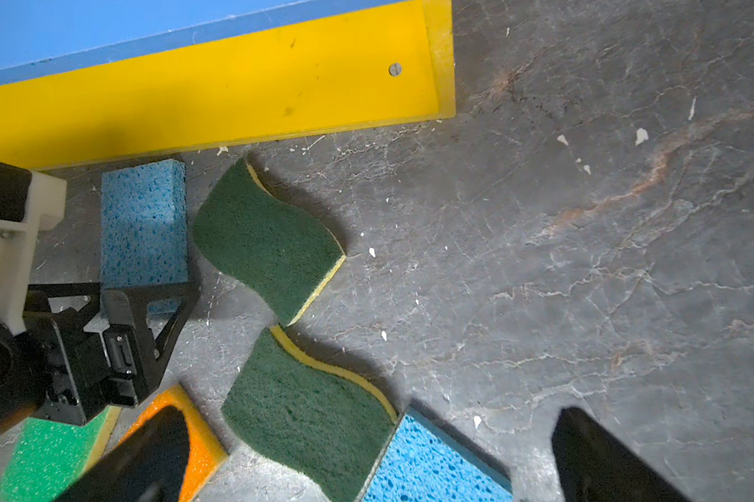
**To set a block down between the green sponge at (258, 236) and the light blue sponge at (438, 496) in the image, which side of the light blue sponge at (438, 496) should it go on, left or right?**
Left.

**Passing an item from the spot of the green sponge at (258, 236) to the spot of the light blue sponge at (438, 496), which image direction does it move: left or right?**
Right.

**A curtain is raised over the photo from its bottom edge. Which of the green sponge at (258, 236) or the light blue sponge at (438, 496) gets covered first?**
The light blue sponge.

